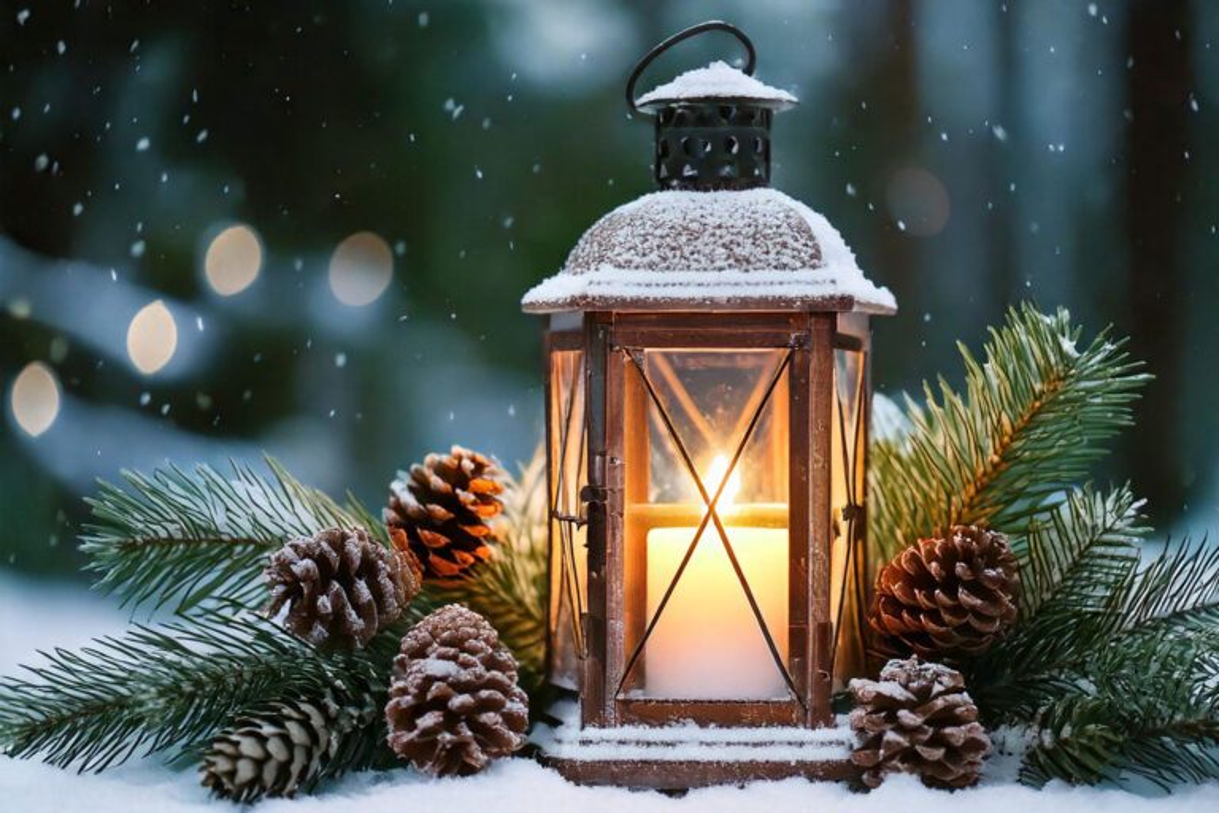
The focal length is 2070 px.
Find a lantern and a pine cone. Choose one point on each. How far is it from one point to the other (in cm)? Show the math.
Lantern: pixel (707, 461), depth ≈ 84.4 cm
Pine cone: pixel (278, 748), depth ≈ 80.5 cm
Gap in the image plane ≈ 20.2 cm
Depth gap = 84.4 - 80.5 = 3.9 cm
Distance = √(gap in the image plane² + depth gap²) = √(20.2² + 3.9²) = 20.6 cm
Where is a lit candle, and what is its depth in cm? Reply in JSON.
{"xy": [718, 605], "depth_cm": 84.0}
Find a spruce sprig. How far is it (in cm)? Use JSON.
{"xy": [202, 531], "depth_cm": 90.0}
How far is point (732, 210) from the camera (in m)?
0.854
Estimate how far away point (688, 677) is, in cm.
83.8
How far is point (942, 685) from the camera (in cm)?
81.3
